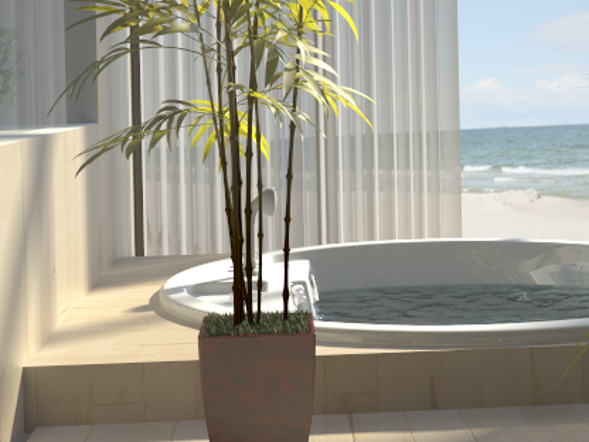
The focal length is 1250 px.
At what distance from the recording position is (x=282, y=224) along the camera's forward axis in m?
4.70

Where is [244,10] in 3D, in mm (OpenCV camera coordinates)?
(-82, -341, 2021)

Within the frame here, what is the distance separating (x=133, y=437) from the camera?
2.57 meters

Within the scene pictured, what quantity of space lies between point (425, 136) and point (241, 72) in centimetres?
74

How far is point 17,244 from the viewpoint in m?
2.61

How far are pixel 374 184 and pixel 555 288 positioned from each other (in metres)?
0.92

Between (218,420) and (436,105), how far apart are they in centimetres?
266

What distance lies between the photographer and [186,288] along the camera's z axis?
3424 mm

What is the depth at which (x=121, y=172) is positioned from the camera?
4.39 metres

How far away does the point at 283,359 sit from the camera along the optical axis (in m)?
2.19

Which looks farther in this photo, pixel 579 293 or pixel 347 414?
pixel 579 293

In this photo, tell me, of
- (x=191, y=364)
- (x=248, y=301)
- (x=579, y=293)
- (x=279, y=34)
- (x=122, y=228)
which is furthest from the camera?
(x=122, y=228)

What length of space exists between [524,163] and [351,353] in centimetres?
1276

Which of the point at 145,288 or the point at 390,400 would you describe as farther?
the point at 145,288

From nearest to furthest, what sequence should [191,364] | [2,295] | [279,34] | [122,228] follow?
[279,34]
[2,295]
[191,364]
[122,228]

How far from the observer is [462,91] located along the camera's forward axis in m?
15.1

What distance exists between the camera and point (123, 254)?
445cm

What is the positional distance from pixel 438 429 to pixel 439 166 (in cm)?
225

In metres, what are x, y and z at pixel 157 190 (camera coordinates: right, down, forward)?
(-0.50, -0.12, 4.69)

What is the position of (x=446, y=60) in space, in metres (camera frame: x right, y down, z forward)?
(0.58, -0.61, 4.70)

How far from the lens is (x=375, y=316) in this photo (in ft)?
12.0

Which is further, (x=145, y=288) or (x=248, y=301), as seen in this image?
(x=145, y=288)

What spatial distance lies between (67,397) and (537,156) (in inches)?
510
